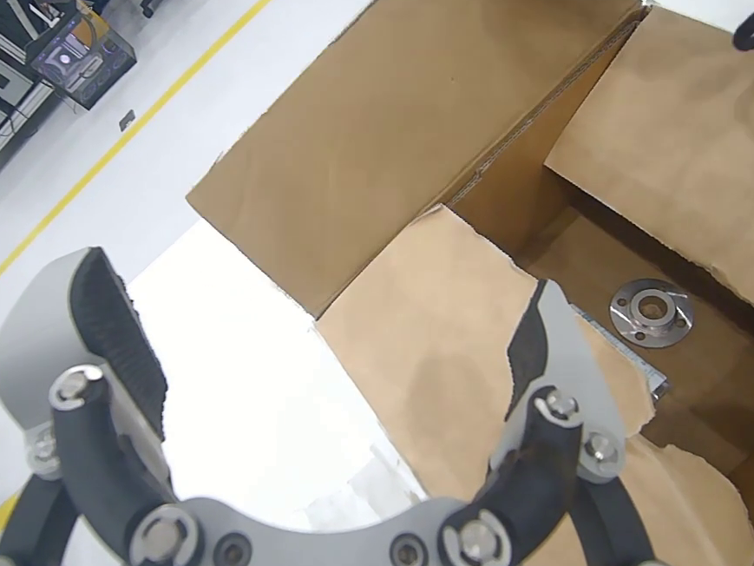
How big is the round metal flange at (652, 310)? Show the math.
Physical size ≈ 5.5 cm
Edges: (652, 279), (652, 349)
Apparent size = 349 − 279 = 70 px
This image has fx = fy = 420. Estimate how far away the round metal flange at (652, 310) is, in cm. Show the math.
Distance = focal length × physical size ÷ apparent size = 420 × 5.5 ÷ 70 = 33.0 cm
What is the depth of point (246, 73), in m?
1.867
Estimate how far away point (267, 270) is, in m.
0.288
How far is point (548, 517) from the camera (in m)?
0.065
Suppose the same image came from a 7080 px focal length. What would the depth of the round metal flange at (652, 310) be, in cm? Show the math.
Distance = focal length × physical size ÷ apparent size = 7080 × 5.5 ÷ 70 = 556.3 cm
